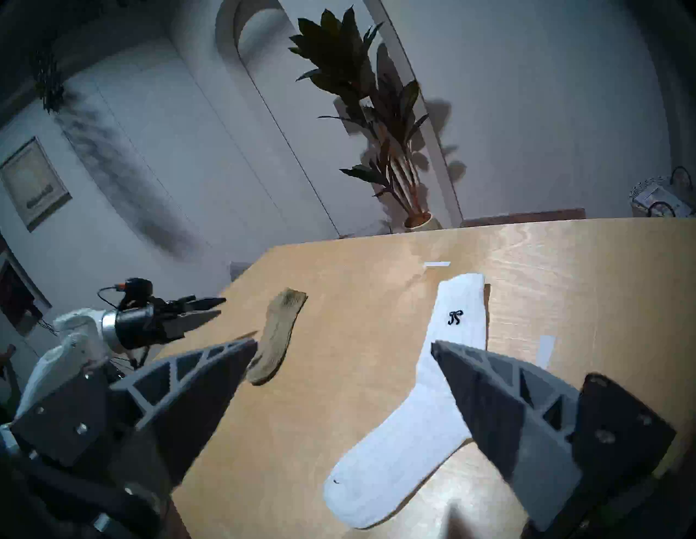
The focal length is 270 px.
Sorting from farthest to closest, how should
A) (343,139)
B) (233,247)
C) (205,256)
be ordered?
(233,247)
(205,256)
(343,139)

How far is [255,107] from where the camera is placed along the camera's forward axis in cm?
211.5

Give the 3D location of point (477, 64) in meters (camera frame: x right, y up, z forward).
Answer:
(0.708, 1.120, 1.265)

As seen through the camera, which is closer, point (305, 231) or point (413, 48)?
point (413, 48)

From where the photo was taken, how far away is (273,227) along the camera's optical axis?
2.71 meters

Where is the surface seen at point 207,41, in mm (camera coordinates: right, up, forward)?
(-1131, 1847, 1762)

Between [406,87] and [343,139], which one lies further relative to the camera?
[343,139]

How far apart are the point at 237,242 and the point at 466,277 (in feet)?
7.98

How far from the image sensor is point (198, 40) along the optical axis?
1.78 meters

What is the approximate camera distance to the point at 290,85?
193.6cm

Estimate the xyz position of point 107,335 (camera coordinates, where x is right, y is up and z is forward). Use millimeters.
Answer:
(-383, -105, 363)

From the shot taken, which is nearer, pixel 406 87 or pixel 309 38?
pixel 309 38

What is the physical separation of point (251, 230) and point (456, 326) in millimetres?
2518

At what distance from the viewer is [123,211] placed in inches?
69.72

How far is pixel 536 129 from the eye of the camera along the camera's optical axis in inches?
51.85

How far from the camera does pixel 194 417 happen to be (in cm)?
6.7

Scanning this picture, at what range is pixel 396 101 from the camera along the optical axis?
4.637ft

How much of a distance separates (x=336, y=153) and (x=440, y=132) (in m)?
0.87

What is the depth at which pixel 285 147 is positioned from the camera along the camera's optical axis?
233.7 centimetres

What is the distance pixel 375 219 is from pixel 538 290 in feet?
7.15

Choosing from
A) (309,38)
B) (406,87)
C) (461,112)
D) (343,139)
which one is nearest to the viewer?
(309,38)

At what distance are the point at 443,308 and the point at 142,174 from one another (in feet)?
8.00

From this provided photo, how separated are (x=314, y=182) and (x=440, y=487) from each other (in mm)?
2565
